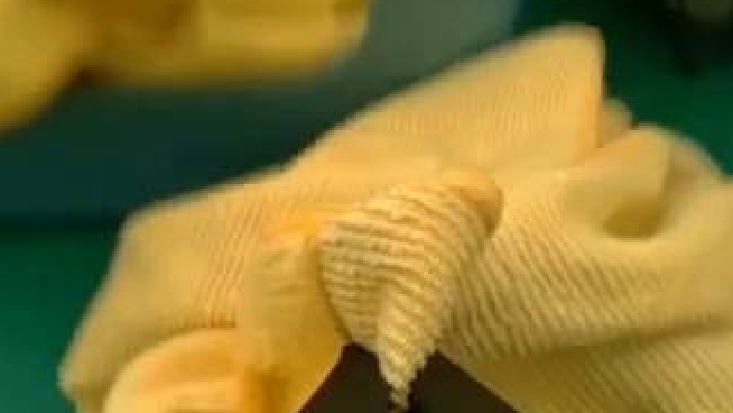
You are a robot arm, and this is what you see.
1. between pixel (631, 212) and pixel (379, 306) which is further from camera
My answer is pixel (631, 212).
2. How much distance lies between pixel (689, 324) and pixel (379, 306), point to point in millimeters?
approx 54 millimetres
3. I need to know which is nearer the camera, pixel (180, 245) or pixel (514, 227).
Pixel (514, 227) is closest.
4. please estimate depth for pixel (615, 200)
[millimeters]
Approximately 127 millimetres.
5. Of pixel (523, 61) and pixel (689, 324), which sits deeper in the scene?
Pixel (523, 61), I'd say.
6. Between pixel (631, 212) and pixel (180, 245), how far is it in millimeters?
Around 82 millimetres, point to point.
